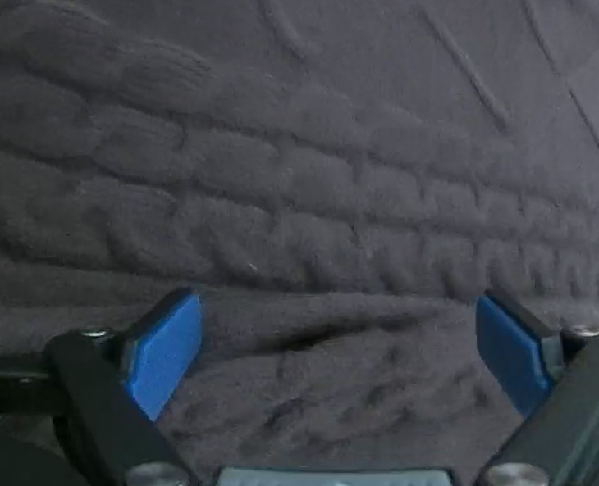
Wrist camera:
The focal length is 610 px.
1. Tell which is farther away: pixel 395,176 or pixel 11,204.
Pixel 395,176.
2. Tell me how far into the scene pixel 399,38 sits, measured from the camera. In m, please. Roughly is fine.
0.23m.
3. Compute the depth of pixel 62,12 in camera coordinates. In m, please. Roughly is fine.
0.15m.
